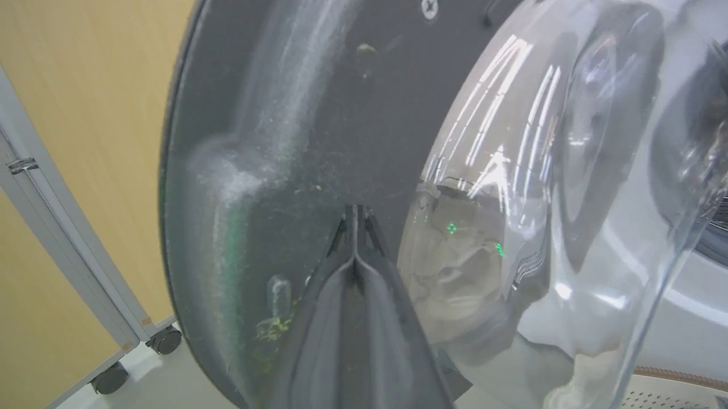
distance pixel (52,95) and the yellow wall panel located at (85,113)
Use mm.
Somewhere around 50 millimetres.
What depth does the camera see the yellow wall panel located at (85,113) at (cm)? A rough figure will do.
The yellow wall panel located at (85,113) sits about 47 centimetres away.
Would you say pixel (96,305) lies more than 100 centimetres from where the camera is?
No
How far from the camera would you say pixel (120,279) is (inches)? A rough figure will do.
Somewhere near 23 inches.
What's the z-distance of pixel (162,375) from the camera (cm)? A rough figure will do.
Estimated at 62 centimetres.
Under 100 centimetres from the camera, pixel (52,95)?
Yes
